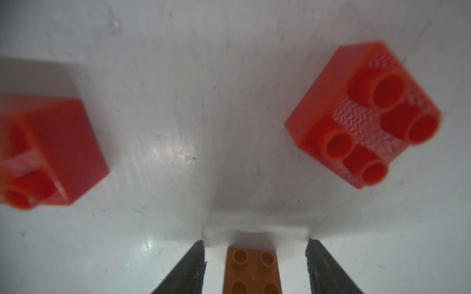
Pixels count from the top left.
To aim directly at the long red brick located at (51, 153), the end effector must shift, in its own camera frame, up.
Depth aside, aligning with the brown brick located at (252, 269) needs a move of 0.0 cm to the right and 0.8 cm down.
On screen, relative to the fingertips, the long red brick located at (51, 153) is higher.
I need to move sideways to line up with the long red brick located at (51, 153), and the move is 6.6 cm to the left.
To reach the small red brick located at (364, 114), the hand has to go right.
